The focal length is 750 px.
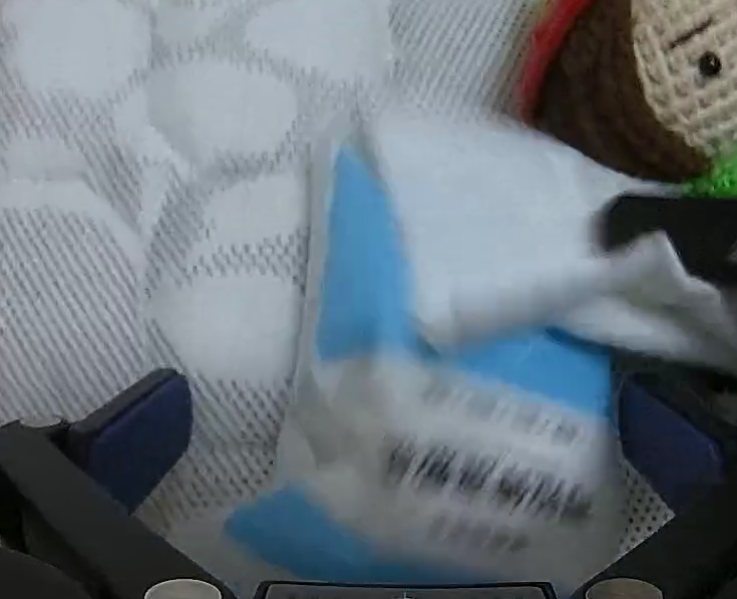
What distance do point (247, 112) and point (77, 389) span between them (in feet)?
0.287

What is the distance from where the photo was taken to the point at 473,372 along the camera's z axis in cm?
14.6

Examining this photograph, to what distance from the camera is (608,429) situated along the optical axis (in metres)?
0.149

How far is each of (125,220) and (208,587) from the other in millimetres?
141

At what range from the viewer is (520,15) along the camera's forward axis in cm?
21.6

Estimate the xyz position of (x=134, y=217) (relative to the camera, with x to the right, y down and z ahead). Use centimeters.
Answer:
(-6.2, -2.1, 19.2)

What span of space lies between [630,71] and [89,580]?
0.479ft

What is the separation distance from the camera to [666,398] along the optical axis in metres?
0.129

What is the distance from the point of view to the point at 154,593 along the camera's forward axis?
0.067 m

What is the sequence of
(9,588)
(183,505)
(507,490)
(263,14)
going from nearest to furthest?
(9,588)
(507,490)
(183,505)
(263,14)

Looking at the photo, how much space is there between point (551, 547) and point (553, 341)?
4.3 centimetres

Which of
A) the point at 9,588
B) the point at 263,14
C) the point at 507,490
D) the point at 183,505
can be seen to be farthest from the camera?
the point at 263,14

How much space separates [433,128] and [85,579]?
5.02 inches

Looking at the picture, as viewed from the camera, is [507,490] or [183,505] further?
[183,505]

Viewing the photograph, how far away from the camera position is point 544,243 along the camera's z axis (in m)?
0.153

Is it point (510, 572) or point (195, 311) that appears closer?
point (510, 572)

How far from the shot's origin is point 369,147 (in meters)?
0.167

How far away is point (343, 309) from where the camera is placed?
0.502ft

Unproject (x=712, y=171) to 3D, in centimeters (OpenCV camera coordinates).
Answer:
(8.4, -3.0, 16.8)

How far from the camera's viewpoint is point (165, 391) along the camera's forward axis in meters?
0.140

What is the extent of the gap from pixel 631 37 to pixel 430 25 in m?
0.075

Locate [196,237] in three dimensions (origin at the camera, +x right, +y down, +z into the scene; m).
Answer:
(-0.045, -0.016, 0.192)

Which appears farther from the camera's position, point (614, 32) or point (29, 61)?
point (29, 61)
